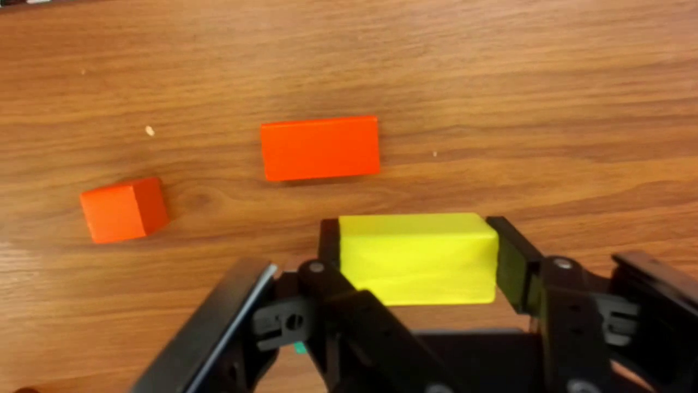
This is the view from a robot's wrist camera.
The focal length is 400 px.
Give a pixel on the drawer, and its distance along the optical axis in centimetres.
I can't spot any drawer.
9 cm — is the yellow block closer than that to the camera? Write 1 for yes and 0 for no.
0
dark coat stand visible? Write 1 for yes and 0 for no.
0
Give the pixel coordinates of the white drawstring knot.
I don't see any white drawstring knot in this image.
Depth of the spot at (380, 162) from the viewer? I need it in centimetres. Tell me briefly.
Somewhere near 23.1 cm.
